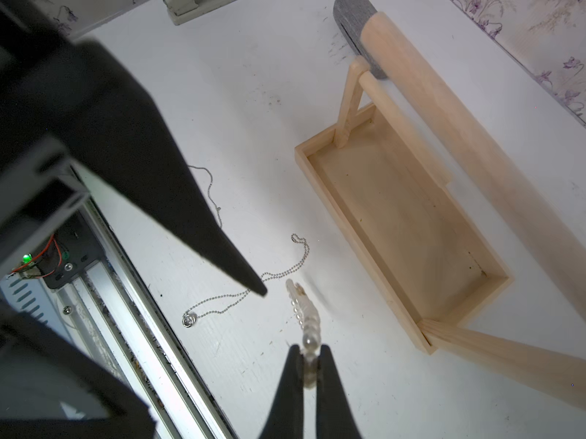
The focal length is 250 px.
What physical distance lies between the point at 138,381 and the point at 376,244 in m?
0.349

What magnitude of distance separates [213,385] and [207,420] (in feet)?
0.117

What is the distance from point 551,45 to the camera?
40.7 centimetres

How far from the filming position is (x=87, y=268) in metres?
0.344

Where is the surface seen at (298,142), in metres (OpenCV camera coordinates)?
(0.010, -0.115, 0.391)

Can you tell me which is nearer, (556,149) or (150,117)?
(150,117)

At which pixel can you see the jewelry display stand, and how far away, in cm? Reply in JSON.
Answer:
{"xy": [401, 213], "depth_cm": 36.2}

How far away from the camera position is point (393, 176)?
0.375m

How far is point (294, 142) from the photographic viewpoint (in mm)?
391

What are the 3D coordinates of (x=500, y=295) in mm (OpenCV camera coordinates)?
(299, 101, 337)

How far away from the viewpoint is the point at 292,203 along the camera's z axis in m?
0.368

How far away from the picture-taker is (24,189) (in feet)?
0.203

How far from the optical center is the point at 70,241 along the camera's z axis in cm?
34.7

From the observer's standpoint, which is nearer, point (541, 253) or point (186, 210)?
point (186, 210)

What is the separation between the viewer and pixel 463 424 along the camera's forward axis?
0.302 meters

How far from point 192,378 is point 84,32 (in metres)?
0.612

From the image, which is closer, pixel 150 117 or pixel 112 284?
pixel 150 117

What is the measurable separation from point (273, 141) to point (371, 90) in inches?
7.31
